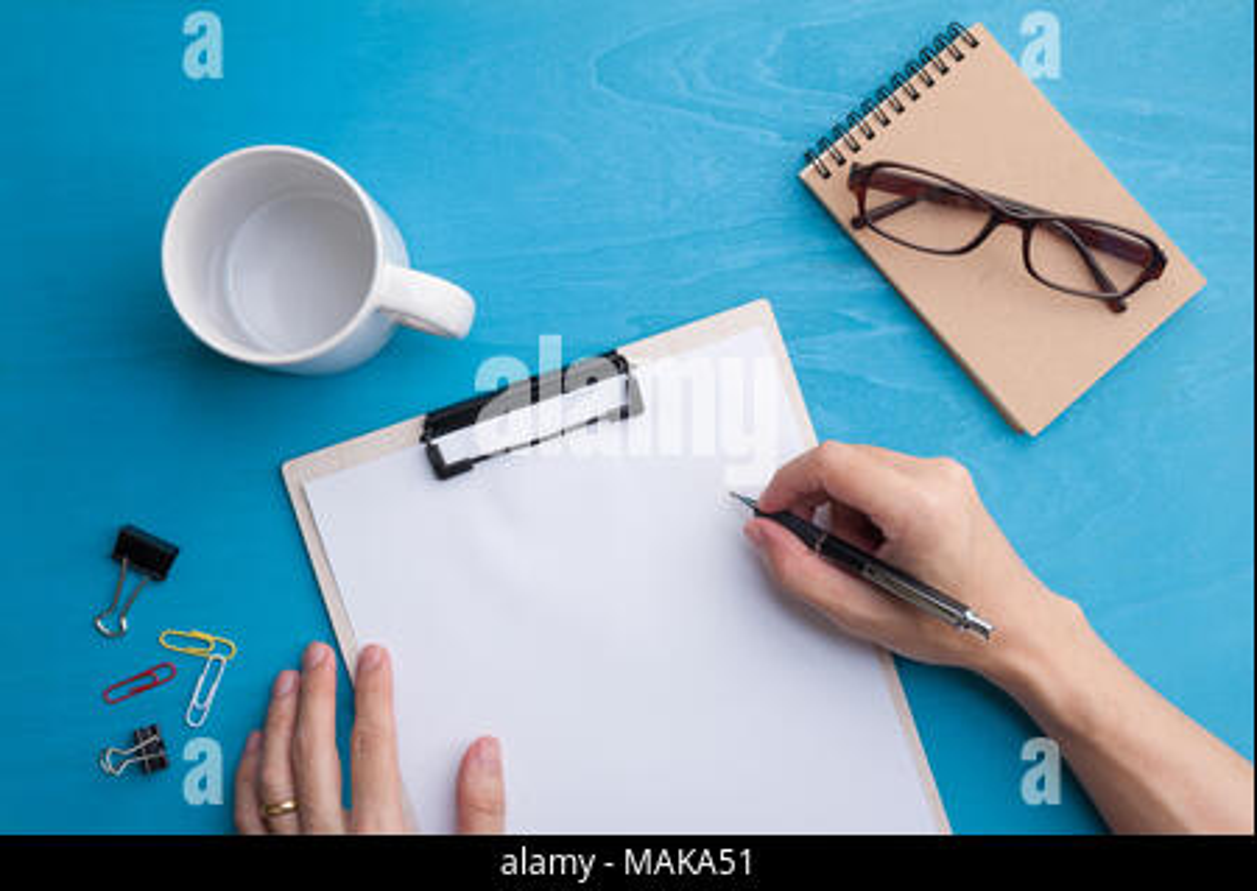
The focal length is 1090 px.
The estimated depth of the ballpoint pen at (878, 571) from the camera is 430 millimeters.
The z-distance from the camera to the eyeglasses is 470 millimeters.
The real-world length of the eyeglasses comes to approximately 140 millimeters.
